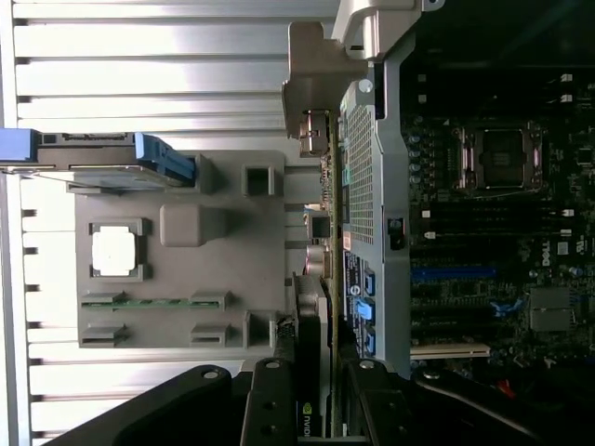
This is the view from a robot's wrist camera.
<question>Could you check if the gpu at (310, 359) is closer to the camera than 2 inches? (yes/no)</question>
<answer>No.</answer>
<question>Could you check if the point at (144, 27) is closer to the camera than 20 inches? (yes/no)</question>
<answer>Yes.</answer>
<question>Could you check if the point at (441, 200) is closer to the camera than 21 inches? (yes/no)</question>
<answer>Yes.</answer>
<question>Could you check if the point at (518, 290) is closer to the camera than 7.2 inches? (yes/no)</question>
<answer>No.</answer>
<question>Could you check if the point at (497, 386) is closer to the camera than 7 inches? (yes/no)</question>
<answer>No.</answer>
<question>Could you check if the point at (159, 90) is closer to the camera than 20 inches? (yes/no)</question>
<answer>Yes.</answer>
